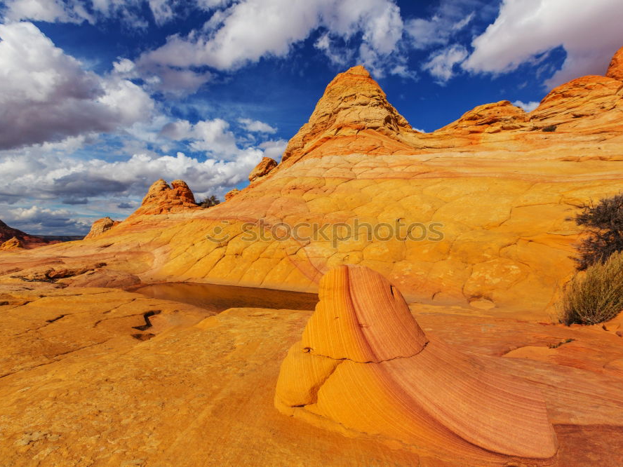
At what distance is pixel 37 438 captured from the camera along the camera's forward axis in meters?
2.93

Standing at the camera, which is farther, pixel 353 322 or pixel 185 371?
pixel 185 371

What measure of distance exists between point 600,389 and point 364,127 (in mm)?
27243

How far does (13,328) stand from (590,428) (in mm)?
10948

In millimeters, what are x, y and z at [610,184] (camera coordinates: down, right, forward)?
(-2350, 14182, 11865)

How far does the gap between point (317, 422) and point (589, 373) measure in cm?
350

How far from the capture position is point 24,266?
17.4m

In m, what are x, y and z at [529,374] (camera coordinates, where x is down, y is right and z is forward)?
(1.83, 2.84, 3.31)

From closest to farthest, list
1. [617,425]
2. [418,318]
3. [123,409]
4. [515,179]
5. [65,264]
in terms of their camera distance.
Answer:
[617,425], [123,409], [418,318], [515,179], [65,264]

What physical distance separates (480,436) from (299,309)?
8.92 meters

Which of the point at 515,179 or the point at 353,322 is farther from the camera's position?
the point at 515,179

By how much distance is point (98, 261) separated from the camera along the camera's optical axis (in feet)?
62.7

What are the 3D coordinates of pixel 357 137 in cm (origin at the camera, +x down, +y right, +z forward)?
(-955, 465, 2611)

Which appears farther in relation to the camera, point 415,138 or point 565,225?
point 415,138

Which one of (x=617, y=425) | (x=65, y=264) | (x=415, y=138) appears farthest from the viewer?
(x=415, y=138)

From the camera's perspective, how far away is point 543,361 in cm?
373

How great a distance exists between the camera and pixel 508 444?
2394 millimetres

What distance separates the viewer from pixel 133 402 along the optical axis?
3.61 metres

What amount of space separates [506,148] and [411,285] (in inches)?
642

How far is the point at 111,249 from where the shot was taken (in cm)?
2216

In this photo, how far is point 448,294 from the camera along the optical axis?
10829 mm

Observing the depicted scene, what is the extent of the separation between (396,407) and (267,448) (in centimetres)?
139

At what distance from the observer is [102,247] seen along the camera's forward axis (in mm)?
22816
